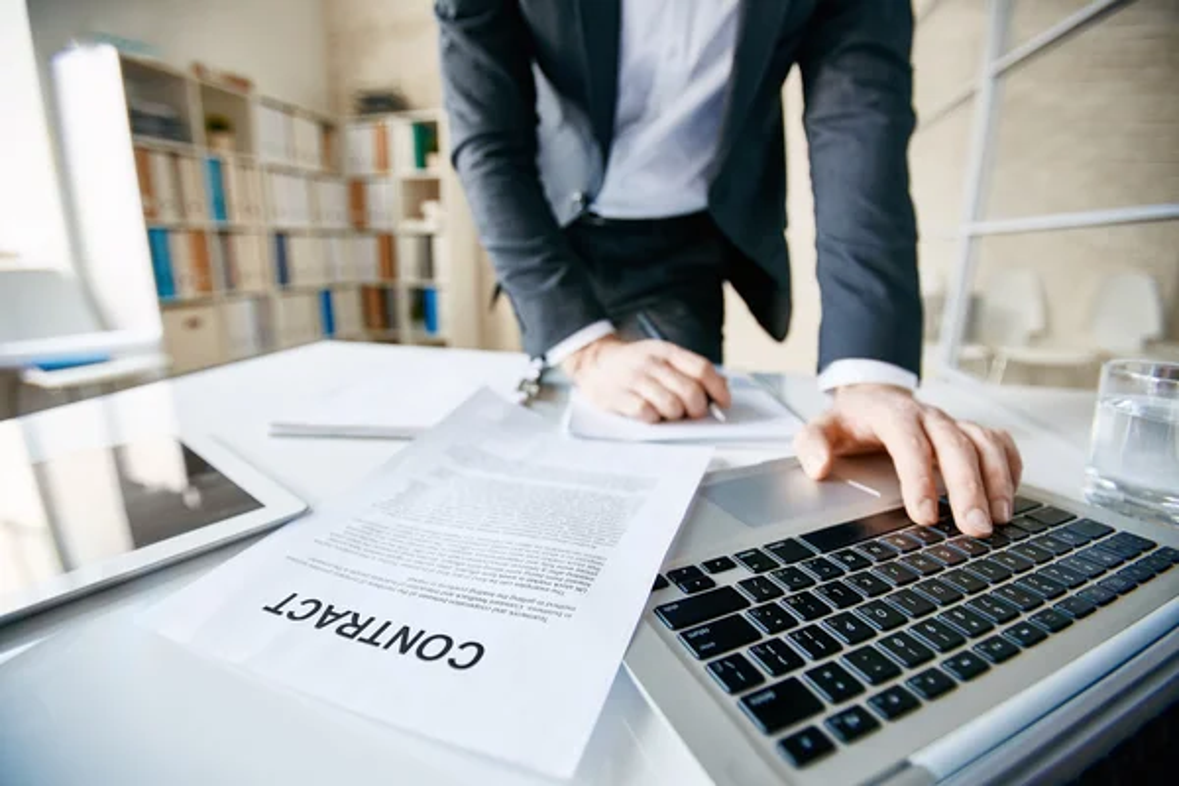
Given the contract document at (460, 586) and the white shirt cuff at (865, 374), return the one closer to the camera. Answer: Closer: the contract document
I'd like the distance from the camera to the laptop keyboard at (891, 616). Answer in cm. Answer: The depth is 29.4 centimeters.
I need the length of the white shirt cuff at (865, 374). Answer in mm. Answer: I'd put the white shirt cuff at (865, 374) at 87 millimeters.
